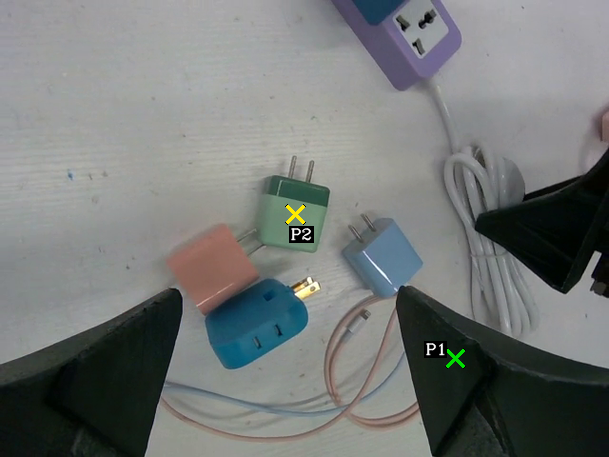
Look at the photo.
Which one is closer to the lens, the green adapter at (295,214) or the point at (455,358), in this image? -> point at (455,358)
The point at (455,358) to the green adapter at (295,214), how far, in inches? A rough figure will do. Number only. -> 6
